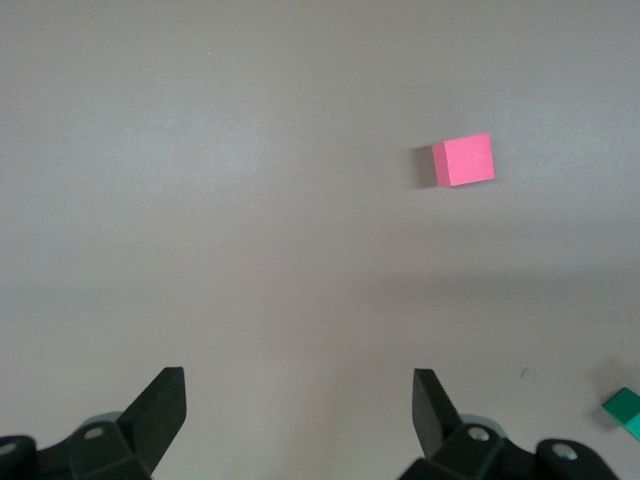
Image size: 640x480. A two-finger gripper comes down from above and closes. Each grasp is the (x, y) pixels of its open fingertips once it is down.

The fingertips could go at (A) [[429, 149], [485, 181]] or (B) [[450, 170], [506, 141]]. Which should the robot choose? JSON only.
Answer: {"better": "A", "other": "finger_hits_object"}

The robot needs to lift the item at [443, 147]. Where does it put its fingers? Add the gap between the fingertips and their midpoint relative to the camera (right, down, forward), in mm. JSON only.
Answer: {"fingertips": [[455, 135], [463, 186]], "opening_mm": 72, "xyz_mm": [189, -114, 534]}

